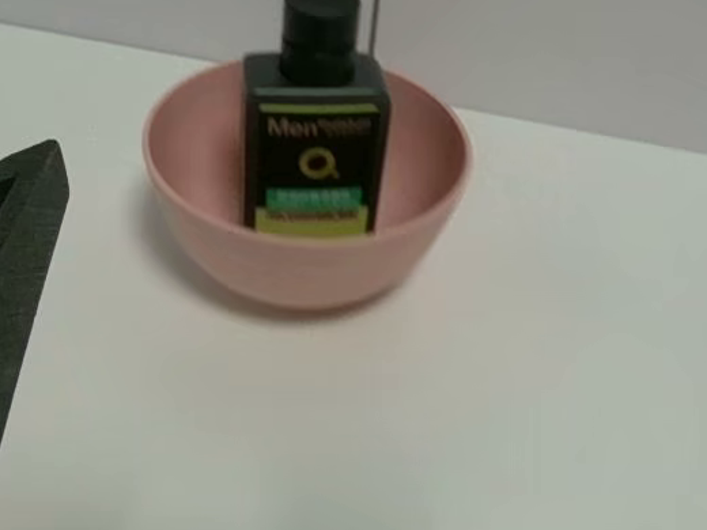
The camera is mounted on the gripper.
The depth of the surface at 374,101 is 37 centimeters.
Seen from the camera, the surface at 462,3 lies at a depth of 52 centimeters.
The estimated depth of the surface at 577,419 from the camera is 39 centimeters.
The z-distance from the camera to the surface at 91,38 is 60 centimeters.
